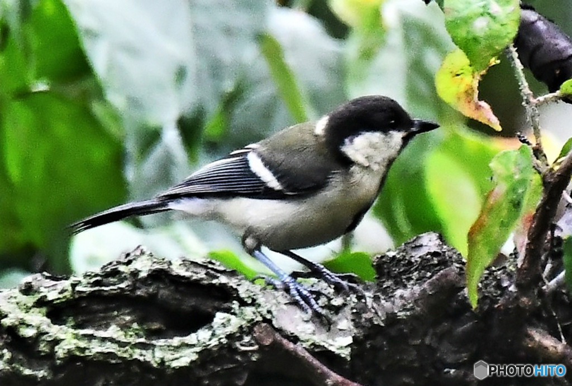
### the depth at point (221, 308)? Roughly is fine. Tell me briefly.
11 in or so.

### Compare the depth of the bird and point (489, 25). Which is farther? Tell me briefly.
The bird.

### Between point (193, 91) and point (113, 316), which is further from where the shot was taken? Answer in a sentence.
Point (193, 91) is further.

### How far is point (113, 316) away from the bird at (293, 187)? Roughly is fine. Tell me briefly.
Roughly 5 in.

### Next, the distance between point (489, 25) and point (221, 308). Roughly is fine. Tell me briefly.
Looks like 4 in.

